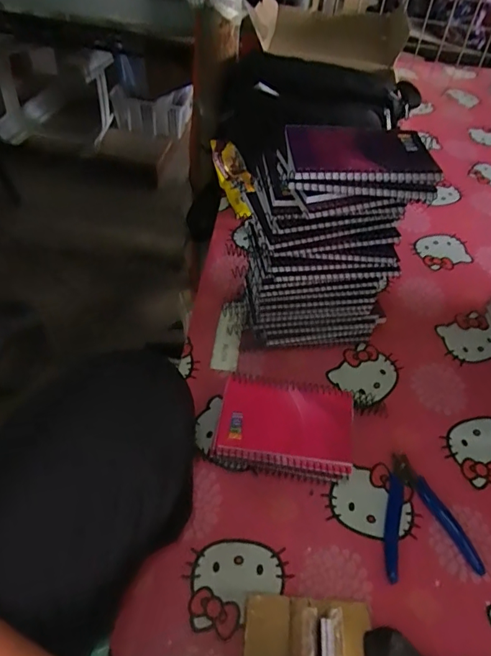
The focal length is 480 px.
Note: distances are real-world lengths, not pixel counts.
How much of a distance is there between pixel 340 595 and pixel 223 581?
0.101 m

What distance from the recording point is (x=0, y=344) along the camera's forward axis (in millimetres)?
1599

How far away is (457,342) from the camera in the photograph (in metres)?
0.599

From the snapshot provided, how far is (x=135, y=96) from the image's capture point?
2.125 metres

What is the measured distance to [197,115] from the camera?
81.9 centimetres

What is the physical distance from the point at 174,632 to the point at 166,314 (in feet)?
4.491

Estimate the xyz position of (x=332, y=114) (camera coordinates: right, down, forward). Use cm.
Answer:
(12.5, -30.9, 69.2)

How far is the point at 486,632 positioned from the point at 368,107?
0.646 metres

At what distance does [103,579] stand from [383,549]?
0.810 feet

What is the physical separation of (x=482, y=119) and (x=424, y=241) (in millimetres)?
467

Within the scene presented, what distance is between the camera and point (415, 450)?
1.633 ft

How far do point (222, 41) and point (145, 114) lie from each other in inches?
69.41

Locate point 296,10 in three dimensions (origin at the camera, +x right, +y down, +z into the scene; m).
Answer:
(0.129, -0.807, 1.216)

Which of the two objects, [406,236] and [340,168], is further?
[406,236]

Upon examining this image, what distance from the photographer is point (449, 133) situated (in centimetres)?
95.0

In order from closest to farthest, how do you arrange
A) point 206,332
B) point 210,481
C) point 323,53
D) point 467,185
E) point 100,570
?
point 100,570
point 210,481
point 206,332
point 467,185
point 323,53

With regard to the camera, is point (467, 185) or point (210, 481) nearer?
point (210, 481)

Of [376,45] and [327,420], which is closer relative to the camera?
[327,420]

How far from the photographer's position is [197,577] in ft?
1.360

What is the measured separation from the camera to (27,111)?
2099 millimetres

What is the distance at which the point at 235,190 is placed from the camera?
2.482 ft

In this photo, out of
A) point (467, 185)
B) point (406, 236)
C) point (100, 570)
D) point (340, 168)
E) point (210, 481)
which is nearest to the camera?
point (100, 570)

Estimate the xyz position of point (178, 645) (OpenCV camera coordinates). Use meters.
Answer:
(-0.054, 0.252, 0.381)
